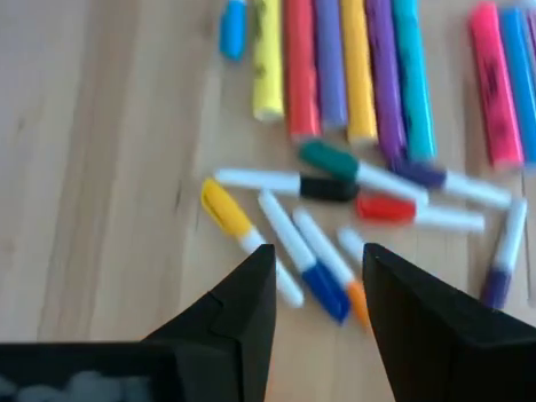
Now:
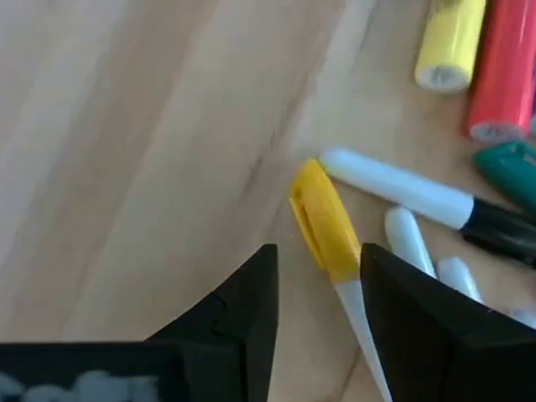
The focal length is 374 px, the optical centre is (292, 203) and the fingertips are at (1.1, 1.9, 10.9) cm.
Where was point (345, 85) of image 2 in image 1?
[217, 130]
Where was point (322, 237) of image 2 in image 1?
[227, 220]
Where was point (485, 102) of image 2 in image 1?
[294, 123]
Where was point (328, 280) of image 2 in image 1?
[235, 241]
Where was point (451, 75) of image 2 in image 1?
[272, 112]
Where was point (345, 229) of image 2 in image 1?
[239, 212]
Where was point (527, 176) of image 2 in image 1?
[326, 157]
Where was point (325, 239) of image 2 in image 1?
[229, 220]
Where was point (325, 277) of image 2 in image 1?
[233, 240]
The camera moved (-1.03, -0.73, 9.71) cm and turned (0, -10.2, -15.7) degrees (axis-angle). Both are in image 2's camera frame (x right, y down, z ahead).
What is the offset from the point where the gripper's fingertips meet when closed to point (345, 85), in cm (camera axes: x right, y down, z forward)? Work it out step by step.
Same point in image 1: (217, 130)
Lens distortion: small
Corrected for the turn = (217, 130) rotated by (0, 10.2, 15.7) degrees = (306, 123)
Parallax in x = 306 - 345 = -39 px
Pixels from centre = 306 - 292 = 14 px
Depth = (focal length × move right - pixels from centre × move ahead) / parallax = (374 × (-1.03) - 14 × 9.71) / (-39) = (-385.22 - 135.94) / (-39) = -521.16 / (-39) = 13.4 cm
Right of the camera = (x - centre x) × depth / focal length = (345 - 292) × 13.4 / 374 = 1.9 cm
Down from the camera = (y - centre y) × depth / focal length = (85 - 203) × 13.4 / 374 = -4.2 cm
From the fingertips = (right, down, depth) - fingertips = (1.9, -4.2, 13.4) - (1.1, 1.9, 10.9) = (0.8, -6.1, 2.5) cm
Between the fingers? no
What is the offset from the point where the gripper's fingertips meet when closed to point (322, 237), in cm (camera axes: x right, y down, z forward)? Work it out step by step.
Same point in image 1: (227, 220)
Lens distortion: small
Corrected for the turn = (227, 220) rotated by (0, 10.2, 15.7) degrees = (291, 211)
Parallax in x = 291 - 322 = -31 px
Pixels from centre = 291 - 292 = -1 px
Depth = (focal length × move right - pixels from centre × move ahead) / parallax = (374 × (-1.03) - (-1) × 9.71) / (-31) = (-385.22 - (-9.71)) / (-31) = -375.51 / (-31) = 12.1 cm
Right of the camera = (x - centre x) × depth / focal length = (322 - 292) × 12.1 / 374 = 1.0 cm
Down from the camera = (y - centre y) × depth / focal length = (237 - 203) × 12.1 / 374 = 1.1 cm
From the fingertips = (right, down, depth) - fingertips = (1.0, 1.1, 12.1) - (1.1, 1.9, 10.9) = (-0.1, -0.8, 1.2) cm
Between the fingers? maybe
